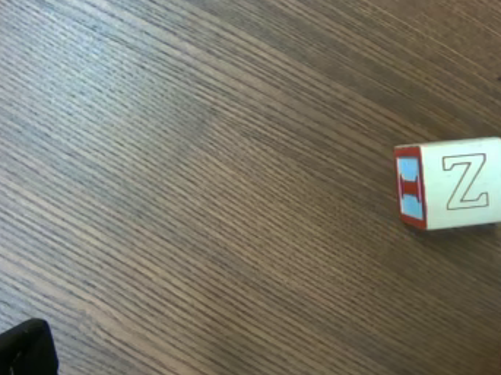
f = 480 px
Operator: How far does the hand have to reach forward to get level with the pale cube @ x=452, y=171 (m)? A rough figure will do. Digits only.
Robot: 0.08
Operator: The pale cube @ x=452, y=171 is on the left or the right of the end effector?
Robot: right
